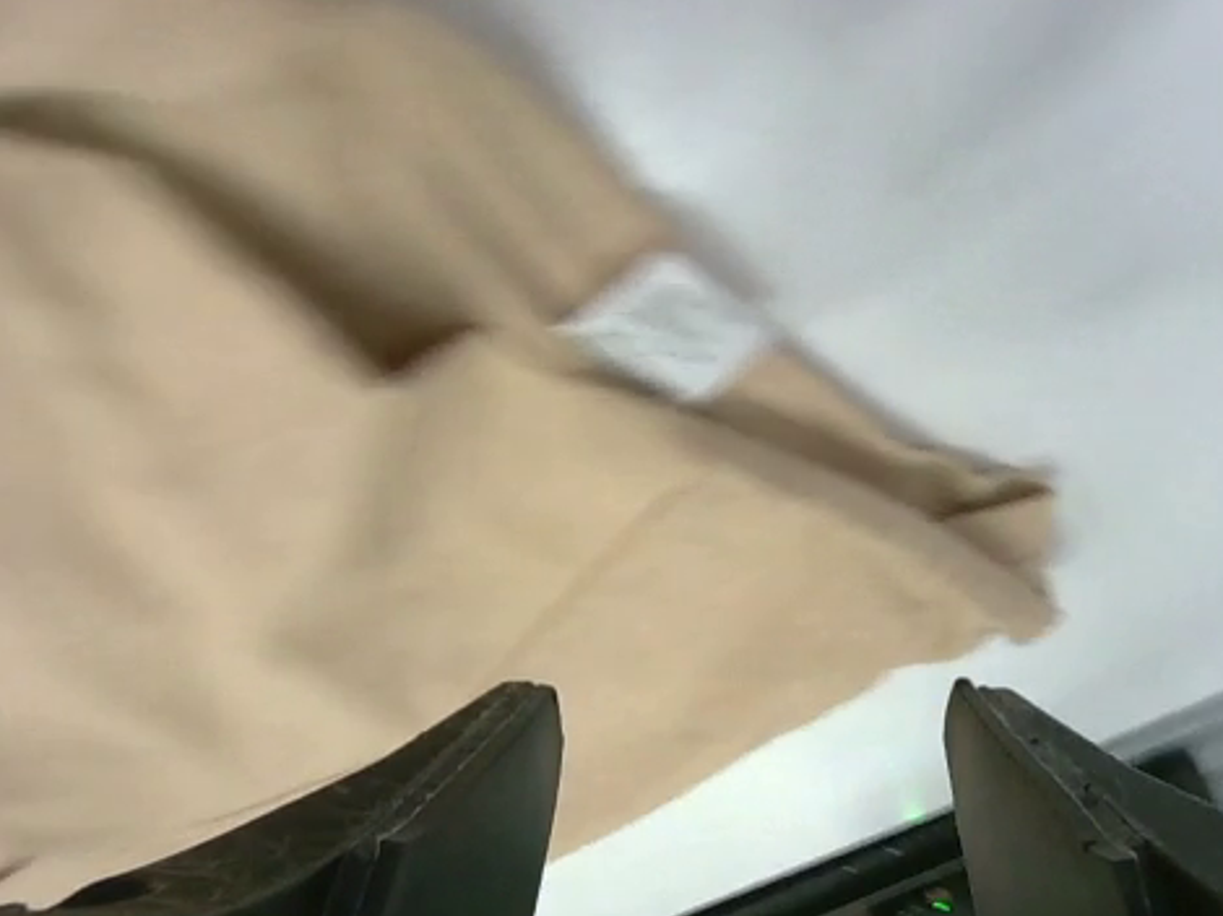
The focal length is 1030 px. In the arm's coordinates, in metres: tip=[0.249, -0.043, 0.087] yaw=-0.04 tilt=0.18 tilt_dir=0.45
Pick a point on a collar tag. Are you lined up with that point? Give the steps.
Collar tag: pixel (664, 326)
Spot straight below the gripper: (674, 370)
Error right in the picture ≈ -0.001 m
Error up in the picture ≈ 0.010 m
Picture right, in the arm's axes = (cos(yaw), sin(yaw)) = (cos(-0.04), sin(-0.04)) = (0.999, -0.040)
Picture up, in the arm's axes = (-sin(yaw), cos(yaw)) = (0.040, 0.999)
Move = error right × picture right + error up × picture up = -0.001 × (0.999, -0.040) + 0.010 × (0.040, 0.999) = (-0.001, 0.010) m
New position = tip + move = (0.249, -0.043) + (-0.001, 0.010) = (0.248, -0.033) m
Distance to move = √((-0.001)² + 0.010²) = 0.010 m
Lined up (within 0.02 m)? 0.010 < 0.02, so yes
